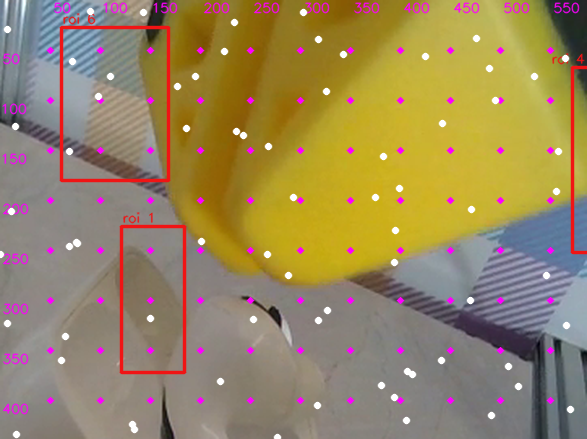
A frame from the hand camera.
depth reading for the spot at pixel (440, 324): 26.5 inches
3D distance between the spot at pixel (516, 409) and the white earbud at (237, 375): 22.2 inches
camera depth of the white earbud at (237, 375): 2.8 inches
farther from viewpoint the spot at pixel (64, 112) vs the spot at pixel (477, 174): the spot at pixel (64, 112)
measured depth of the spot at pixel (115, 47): 31.2 inches
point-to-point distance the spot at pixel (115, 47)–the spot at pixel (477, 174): 31.1 inches
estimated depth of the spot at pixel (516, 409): 22.6 inches
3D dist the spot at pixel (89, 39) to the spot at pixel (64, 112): 4.1 inches
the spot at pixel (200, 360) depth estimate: 2.8 inches
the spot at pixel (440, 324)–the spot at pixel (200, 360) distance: 24.8 inches
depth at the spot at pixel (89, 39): 31.5 inches
